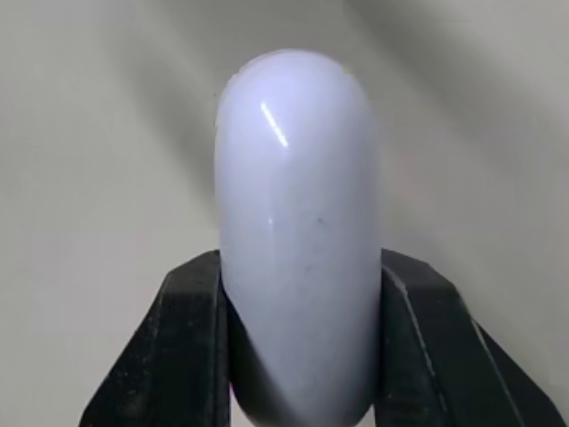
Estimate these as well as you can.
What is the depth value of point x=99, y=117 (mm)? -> 233
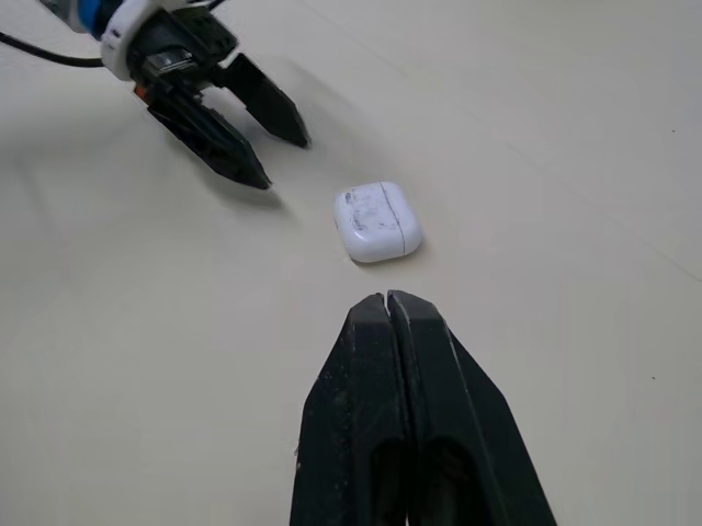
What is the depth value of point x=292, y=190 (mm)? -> 272
